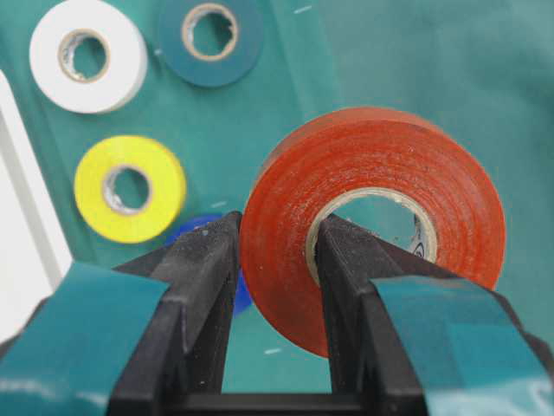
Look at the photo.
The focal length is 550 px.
depth from camera for the spot at pixel (19, 153)
Measure in millimetres. Answer in a sentence.

That's 379 millimeters.

Depth order question: does the spot at pixel (15, 326) come after the spot at pixel (106, 146) going away from the camera? Write 1 for yes and 0 for no.

0

So is the spot at pixel (525, 170) further from the camera than 600 millimeters, would you say? Write 1 for yes and 0 for no.

0

Depth reading at the spot at pixel (68, 82)? Measure in millimetres. Tell me briefly.

Roughly 381 millimeters.

Estimate the distance between the camera and the spot at pixel (528, 61). Measure in millimetres. Tell me briefly.

About 393 millimeters from the camera.

Check: the spot at pixel (126, 229) nearer than 700 millimeters to camera? Write 1 for yes and 0 for no.

1

